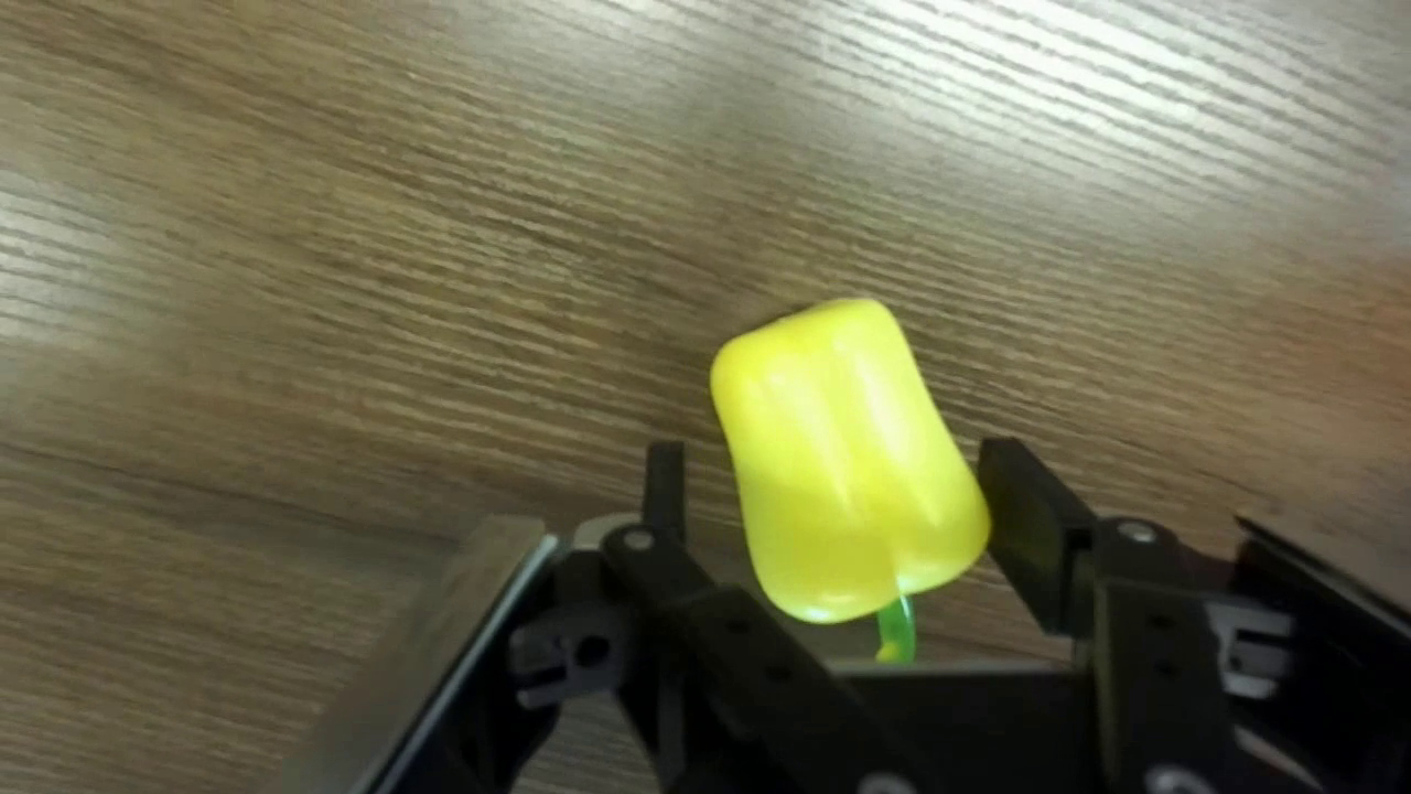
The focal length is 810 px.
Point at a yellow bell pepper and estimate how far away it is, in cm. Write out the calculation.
Location: (864, 511)
Endpoints: (782, 319), (896, 600)
Size in pixels = √((896 - 782)² + (600 - 319)²) = 303 px
True size ≈ 5.8 cm
Depth = focal length · true size / size in pixels = 810 · 5.8 / 303 = 15.5 cm
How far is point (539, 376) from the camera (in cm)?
17.7
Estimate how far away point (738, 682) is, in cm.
8.3
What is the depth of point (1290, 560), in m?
0.11
